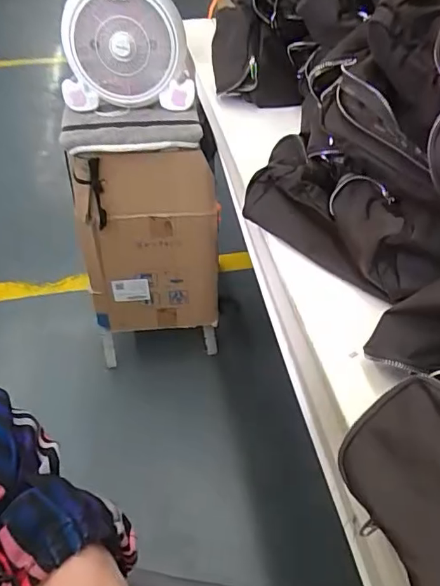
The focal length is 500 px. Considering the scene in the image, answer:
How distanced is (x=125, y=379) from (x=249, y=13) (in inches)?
35.45

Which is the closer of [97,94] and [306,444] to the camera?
[97,94]

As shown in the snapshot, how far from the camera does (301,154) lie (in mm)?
595

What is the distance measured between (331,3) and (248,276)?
924 mm

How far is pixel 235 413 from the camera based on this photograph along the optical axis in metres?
1.227

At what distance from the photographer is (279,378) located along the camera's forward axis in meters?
1.173

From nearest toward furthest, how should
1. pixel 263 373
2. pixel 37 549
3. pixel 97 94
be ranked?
pixel 37 549 → pixel 97 94 → pixel 263 373

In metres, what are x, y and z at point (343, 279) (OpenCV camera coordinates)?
(0.123, -0.014, 0.492)

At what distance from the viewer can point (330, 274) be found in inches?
19.66

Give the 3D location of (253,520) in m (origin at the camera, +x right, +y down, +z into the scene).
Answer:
(0.078, 0.534, 1.151)

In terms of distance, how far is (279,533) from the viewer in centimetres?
111.9

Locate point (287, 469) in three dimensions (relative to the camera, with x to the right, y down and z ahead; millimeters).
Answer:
(158, 415, 1155)

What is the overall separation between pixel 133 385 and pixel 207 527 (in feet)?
1.296

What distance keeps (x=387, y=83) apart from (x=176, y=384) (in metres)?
0.978

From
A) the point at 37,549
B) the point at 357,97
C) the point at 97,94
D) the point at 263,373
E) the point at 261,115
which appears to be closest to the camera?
the point at 37,549

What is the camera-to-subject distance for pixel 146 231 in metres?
1.033

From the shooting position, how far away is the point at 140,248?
1052 mm

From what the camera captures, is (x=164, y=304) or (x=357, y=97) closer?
(x=357, y=97)

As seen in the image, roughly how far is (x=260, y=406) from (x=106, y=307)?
434mm

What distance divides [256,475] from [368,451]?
3.018 ft

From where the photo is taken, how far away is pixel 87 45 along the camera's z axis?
908 millimetres

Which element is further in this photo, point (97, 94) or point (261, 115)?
point (97, 94)

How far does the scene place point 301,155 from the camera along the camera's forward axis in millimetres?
596
